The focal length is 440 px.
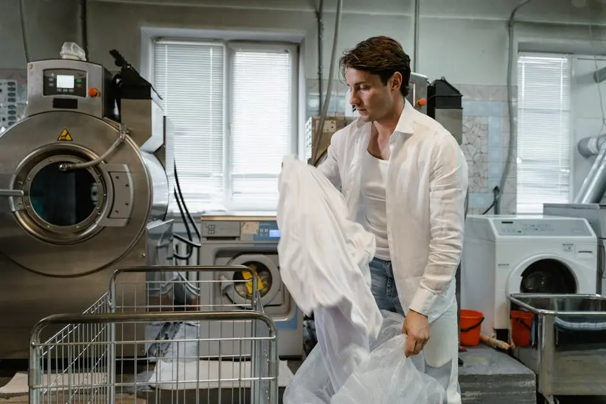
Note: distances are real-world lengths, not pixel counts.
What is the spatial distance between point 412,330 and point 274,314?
140cm

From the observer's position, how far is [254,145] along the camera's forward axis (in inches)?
142

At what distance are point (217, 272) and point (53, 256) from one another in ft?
2.74

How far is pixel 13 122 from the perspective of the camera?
120 inches

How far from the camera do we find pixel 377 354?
1.17 meters

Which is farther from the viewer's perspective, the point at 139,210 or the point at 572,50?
the point at 572,50

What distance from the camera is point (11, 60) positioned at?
10.3 ft

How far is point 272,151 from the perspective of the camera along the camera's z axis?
361 cm

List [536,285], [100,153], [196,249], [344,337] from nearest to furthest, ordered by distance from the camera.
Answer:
1. [344,337]
2. [100,153]
3. [536,285]
4. [196,249]

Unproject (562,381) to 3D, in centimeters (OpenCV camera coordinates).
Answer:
(132, 91, 221)

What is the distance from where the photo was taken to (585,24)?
361 cm

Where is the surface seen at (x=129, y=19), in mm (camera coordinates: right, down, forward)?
(-1306, -1376, 3273)

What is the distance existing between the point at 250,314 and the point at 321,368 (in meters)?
0.47

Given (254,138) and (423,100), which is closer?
(423,100)

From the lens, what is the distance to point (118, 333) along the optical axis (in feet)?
7.29

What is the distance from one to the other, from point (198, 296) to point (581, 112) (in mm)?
3514

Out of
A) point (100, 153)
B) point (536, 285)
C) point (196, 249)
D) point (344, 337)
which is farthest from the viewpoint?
point (196, 249)

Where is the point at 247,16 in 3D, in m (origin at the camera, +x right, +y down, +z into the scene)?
(-0.43, -1.43, 3.36)

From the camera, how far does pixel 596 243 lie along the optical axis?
8.45ft

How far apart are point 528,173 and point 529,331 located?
1.83 m

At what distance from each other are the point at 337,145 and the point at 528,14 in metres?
2.99

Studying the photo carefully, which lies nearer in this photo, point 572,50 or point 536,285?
point 536,285

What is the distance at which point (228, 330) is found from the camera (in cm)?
238
